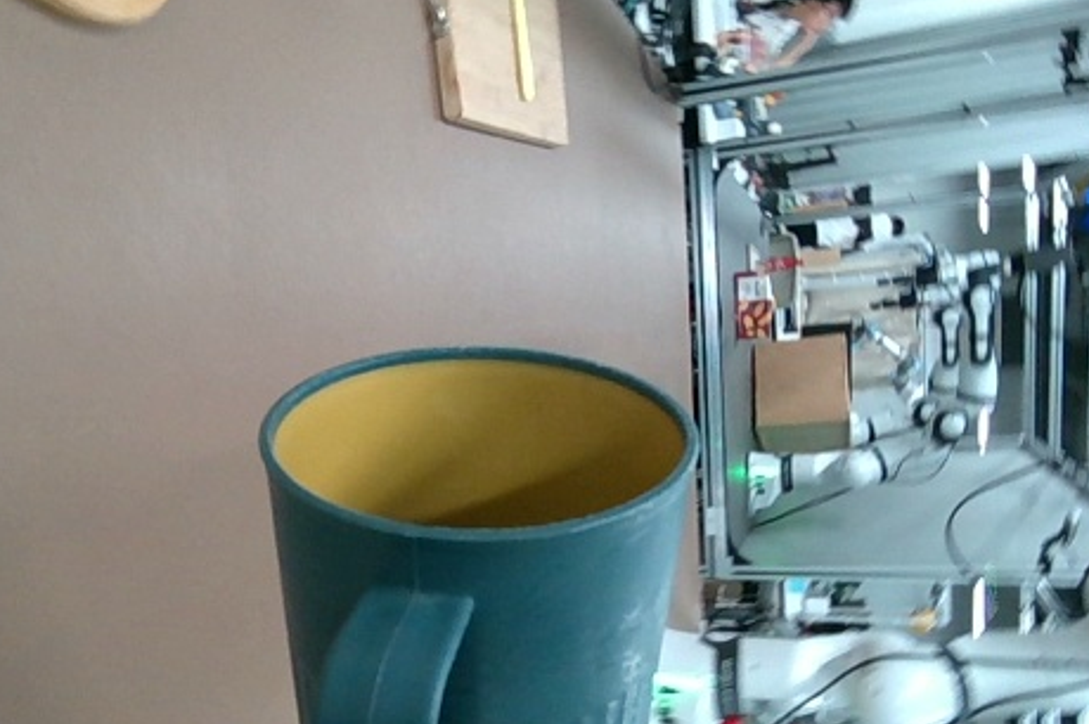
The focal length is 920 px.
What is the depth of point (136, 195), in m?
0.402
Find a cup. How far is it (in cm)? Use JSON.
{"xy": [477, 505], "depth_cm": 20.6}
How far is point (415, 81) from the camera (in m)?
0.676
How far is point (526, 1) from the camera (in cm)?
86.9
